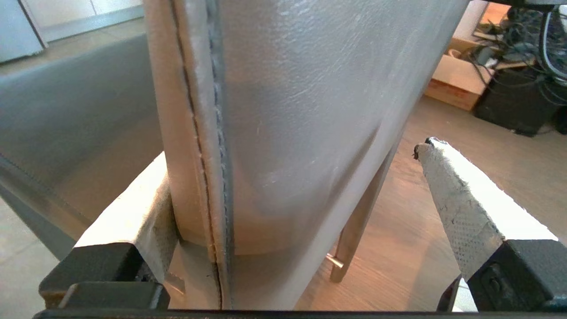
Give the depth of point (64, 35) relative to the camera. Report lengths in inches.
around 63.2 in
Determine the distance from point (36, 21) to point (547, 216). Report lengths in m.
around 2.419 m
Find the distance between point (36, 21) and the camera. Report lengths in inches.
around 58.2 in
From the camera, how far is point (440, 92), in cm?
around 139.0 cm
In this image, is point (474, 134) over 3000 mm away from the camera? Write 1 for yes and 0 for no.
0
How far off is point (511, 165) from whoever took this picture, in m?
around 1.186 m
